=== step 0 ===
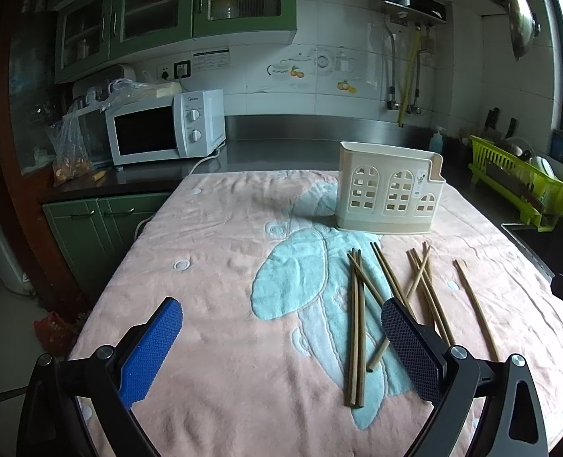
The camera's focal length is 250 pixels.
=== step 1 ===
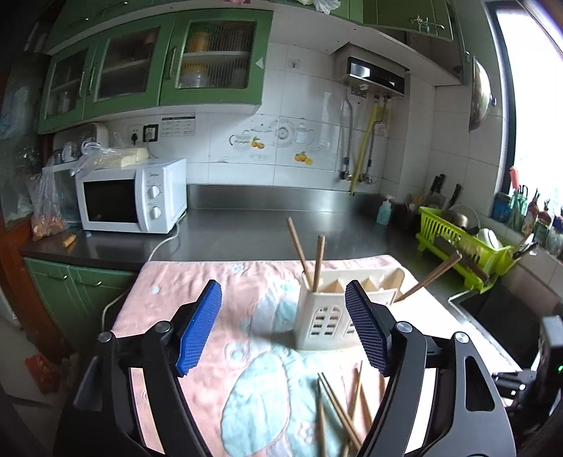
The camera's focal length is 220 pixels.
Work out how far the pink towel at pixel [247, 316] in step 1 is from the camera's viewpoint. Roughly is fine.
Maybe 0.40 m.
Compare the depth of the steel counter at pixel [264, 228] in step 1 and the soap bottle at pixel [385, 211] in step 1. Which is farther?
The soap bottle, by depth.
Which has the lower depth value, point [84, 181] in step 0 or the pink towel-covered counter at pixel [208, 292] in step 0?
That's the pink towel-covered counter at pixel [208, 292] in step 0.
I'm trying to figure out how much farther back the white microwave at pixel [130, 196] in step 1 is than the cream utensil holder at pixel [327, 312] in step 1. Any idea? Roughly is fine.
That's about 0.32 m.
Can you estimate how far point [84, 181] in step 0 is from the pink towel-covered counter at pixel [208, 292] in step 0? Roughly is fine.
Roughly 0.86 m in a straight line.
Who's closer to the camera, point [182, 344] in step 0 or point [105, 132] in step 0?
Should be point [182, 344] in step 0.
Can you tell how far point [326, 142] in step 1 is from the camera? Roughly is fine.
The camera is 1.05 m from point [326, 142] in step 1.
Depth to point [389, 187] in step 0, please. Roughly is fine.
0.36 m or so.
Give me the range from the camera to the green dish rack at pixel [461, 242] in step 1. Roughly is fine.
Its depth is about 0.59 m.
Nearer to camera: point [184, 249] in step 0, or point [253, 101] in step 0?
Point [184, 249] in step 0 is closer to the camera.
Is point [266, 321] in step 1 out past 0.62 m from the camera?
no
